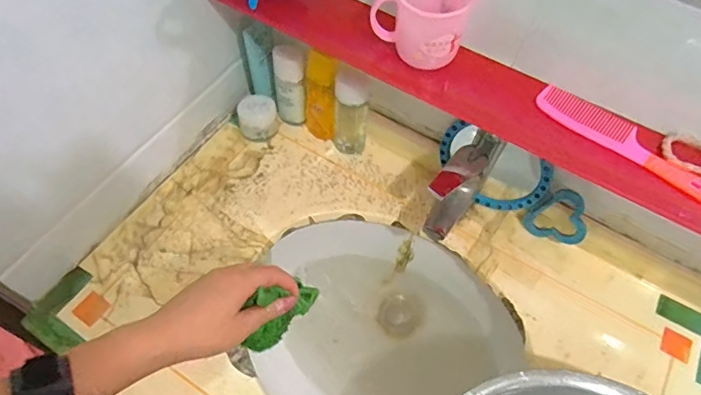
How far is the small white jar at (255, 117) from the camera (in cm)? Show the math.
Edges: (257, 94), (257, 141)
Physical size: about 7.7 cm
Apparent size = 141 - 94 = 47 px
Focal length: about 500 px
Distance = focal length * physical size / apparent size = 500 * 7.7 / 47 = 81.9 cm
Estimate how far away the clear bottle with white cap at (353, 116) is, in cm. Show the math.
Edges: (352, 68), (349, 154)
Physical size: about 13.1 cm
Apparent size = sqrt((352 - 349)^2 + (154 - 68)^2) = 86 px
Distance = focal length * physical size / apparent size = 500 * 13.1 / 86 = 76.2 cm
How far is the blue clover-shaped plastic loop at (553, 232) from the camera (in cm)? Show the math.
Edges: (520, 222), (585, 222)
Physical size: about 9.1 cm
Apparent size = 585 - 520 = 65 px
Distance = focal length * physical size / apparent size = 500 * 9.1 / 65 = 70.0 cm
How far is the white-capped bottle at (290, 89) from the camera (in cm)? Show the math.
Edges: (288, 45), (289, 124)
Physical size: about 12.5 cm
Apparent size = sqrt((289 - 288)^2 + (124 - 45)^2) = 79 px
Distance = focal length * physical size / apparent size = 500 * 12.5 / 79 = 79.1 cm
